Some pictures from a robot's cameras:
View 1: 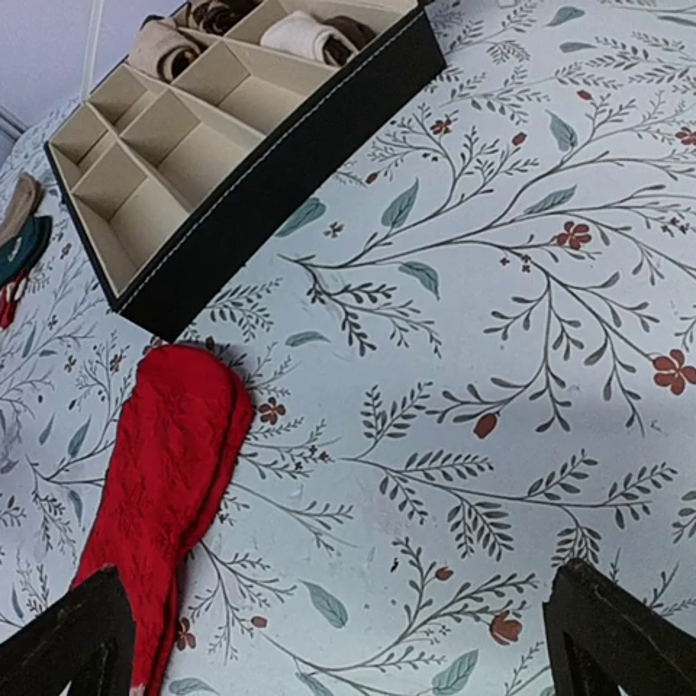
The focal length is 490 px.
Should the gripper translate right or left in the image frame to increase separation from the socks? Right.
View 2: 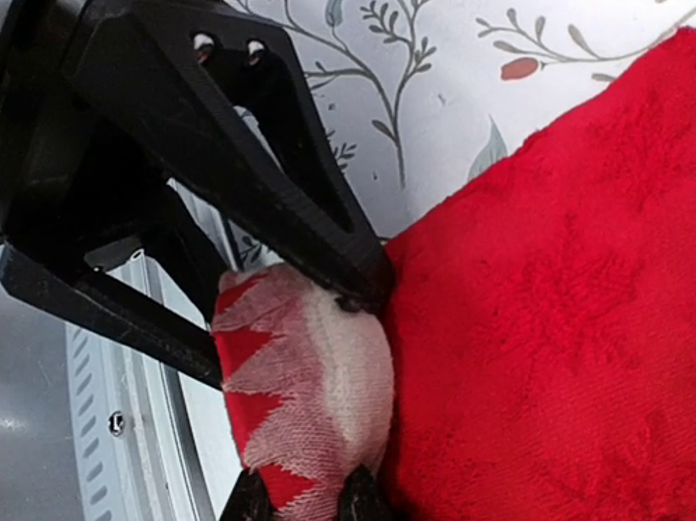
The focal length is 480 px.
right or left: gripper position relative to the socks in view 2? Left.
